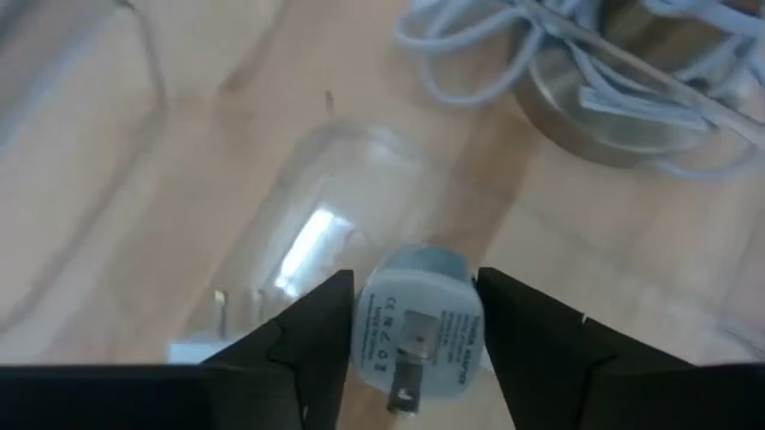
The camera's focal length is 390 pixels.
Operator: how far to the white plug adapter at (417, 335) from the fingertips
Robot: 2.5 cm
